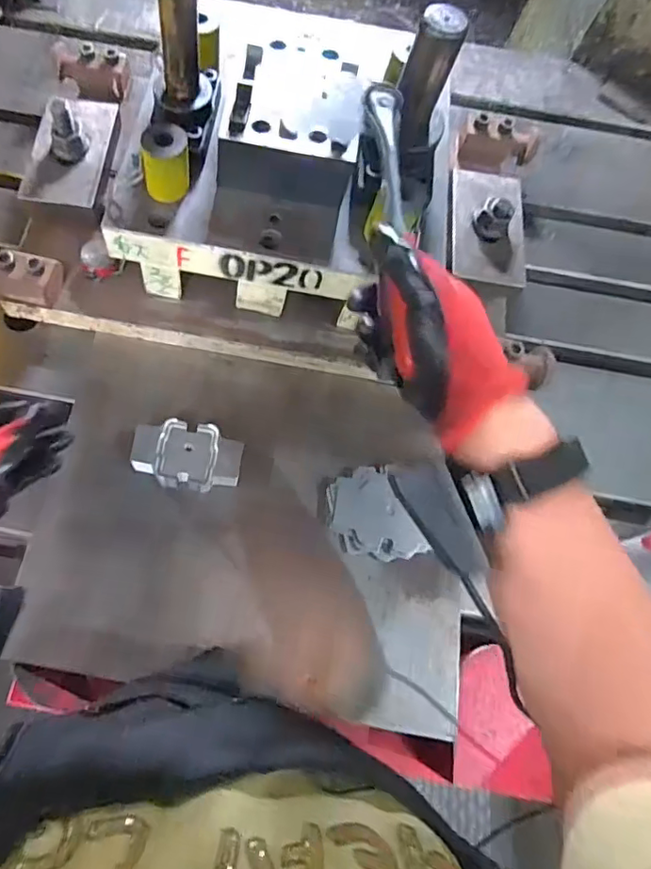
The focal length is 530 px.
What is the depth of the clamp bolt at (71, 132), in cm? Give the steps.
Endpoints: (66, 99), (67, 166)
Actual size: about 7.1 cm
Size in pixels = sqrt((67 - 66)^2 + (166 - 99)^2) = 67 px
Distance = focal length * actual size / size in pixels = 530 * 7.1 / 67 = 56.2 cm
